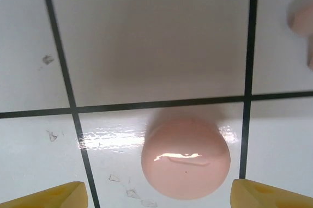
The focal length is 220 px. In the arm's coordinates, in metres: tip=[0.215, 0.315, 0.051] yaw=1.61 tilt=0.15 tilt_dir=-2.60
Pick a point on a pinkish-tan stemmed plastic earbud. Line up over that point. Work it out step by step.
Pinkish-tan stemmed plastic earbud: at (311, 26)
Where the gripper would land: (160, 161)
Offset right in the picture ~ 0.073 m
Offset up in the picture ~ 0.066 m
Picture right, in the arm's axes = (cos(yaw), sin(yaw)) = (cos(1.61), sin(1.61)) = (-0.039, 0.999)
Picture up, in the arm's axes = (-sin(yaw), cos(yaw)) = (-0.999, -0.039)
Move = offset right * picture right + offset up * picture up = 0.073 * (-0.039, 0.999) + 0.066 * (-0.999, -0.039) = (-0.069, 0.070) m
Target = tip + move = (0.215, 0.315) + (-0.069, 0.070) = (0.146, 0.385) m
Distance to move = sqrt((-0.069)**2 + 0.070**2) = 0.098 m
Lined up already (within 0.02 m)? 0.098 >= 0.02, so no
